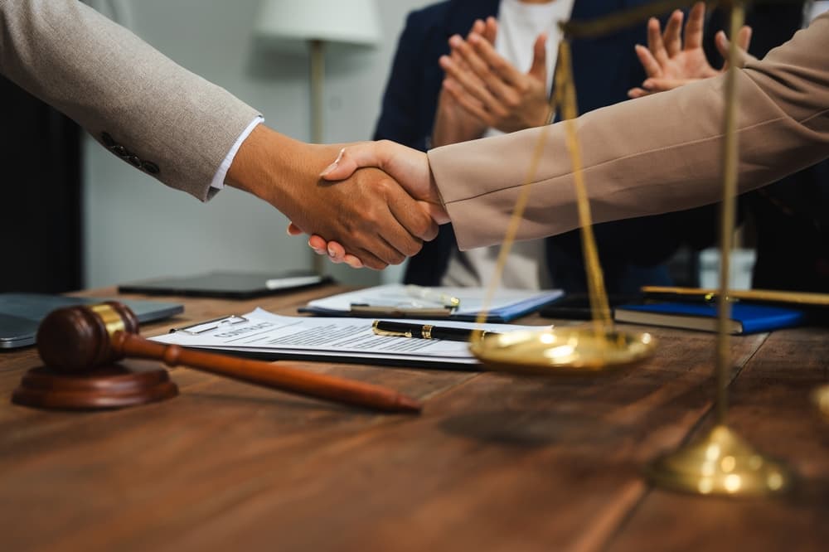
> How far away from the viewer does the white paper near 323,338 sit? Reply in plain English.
I'd say 106.1 centimetres.
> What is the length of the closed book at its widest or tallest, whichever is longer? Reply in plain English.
I make the closed book about 17.5 centimetres.
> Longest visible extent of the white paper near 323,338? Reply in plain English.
I'd say 31.4 centimetres.
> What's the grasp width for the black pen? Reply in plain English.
Roughly 1.1 centimetres.
